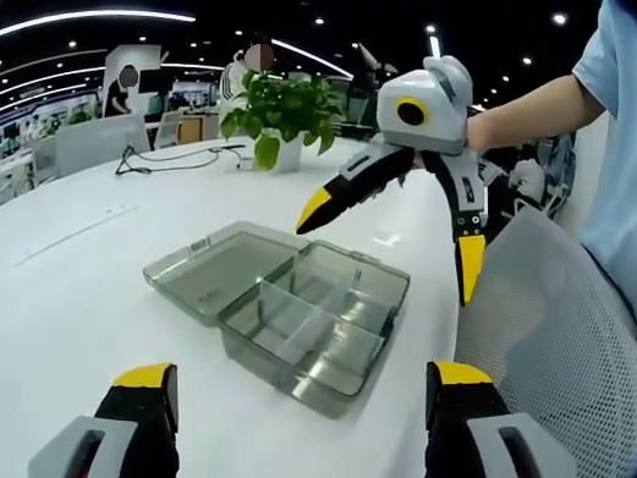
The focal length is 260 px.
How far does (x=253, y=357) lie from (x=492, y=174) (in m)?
1.355

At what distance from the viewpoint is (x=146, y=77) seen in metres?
2.443

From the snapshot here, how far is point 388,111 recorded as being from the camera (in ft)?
0.622

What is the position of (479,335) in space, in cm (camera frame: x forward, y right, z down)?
(25.8, 20.3, 11.5)

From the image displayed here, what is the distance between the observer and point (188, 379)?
6.40 inches

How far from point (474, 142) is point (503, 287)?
0.188 m

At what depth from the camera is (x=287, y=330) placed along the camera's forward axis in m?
0.229

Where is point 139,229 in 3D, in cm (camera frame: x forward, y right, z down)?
(34.7, -28.9, -2.0)

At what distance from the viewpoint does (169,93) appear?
289.5 cm

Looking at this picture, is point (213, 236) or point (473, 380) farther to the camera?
point (213, 236)

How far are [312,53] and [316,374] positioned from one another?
5.479 metres

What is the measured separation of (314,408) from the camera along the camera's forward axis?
6.43 inches

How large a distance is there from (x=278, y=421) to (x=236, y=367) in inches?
2.29

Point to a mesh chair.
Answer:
[563, 353]

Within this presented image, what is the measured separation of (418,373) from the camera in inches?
8.00

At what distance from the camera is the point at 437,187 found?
922 millimetres

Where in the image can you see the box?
[312,322]

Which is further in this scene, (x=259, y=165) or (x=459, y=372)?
(x=259, y=165)

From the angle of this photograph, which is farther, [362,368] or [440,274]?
[440,274]
